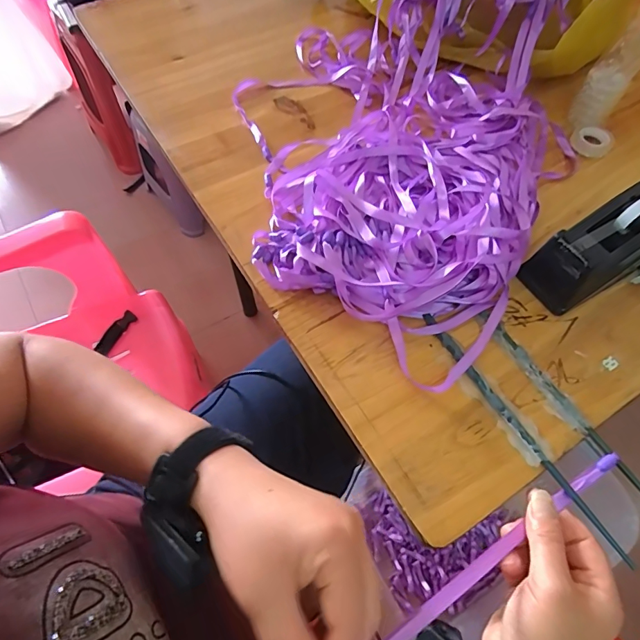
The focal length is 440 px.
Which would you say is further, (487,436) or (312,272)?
(312,272)

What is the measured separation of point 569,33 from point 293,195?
0.368 metres

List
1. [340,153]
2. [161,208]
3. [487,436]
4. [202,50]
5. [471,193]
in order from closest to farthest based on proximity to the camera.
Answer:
[487,436]
[471,193]
[340,153]
[202,50]
[161,208]

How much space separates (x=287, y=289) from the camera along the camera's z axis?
16.38 inches

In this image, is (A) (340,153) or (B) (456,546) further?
(B) (456,546)

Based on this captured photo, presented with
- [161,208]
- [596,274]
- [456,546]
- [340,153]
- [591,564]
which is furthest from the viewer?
[161,208]

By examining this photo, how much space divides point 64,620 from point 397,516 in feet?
2.823

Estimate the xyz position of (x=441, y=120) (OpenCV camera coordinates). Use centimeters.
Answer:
(14.9, -24.4, 53.3)

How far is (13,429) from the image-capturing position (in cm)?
32.5

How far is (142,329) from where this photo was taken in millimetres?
899

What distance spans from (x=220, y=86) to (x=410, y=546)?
3.023 feet

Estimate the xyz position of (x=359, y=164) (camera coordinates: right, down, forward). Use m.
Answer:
(0.044, -0.173, 0.488)

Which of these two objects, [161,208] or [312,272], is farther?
[161,208]

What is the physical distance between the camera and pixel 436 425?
14.10 inches

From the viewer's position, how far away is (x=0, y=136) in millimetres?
1719

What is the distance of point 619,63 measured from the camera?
0.482 meters

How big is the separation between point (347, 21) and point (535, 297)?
0.572 m

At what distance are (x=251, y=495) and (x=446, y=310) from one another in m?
0.240

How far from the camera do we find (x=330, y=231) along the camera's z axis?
42.4 centimetres

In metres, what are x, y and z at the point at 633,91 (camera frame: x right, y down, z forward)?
(0.423, -0.308, 0.585)

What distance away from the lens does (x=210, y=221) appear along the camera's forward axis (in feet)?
1.557

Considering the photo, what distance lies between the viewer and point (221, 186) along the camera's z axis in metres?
0.489

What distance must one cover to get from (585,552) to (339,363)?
22.4 centimetres
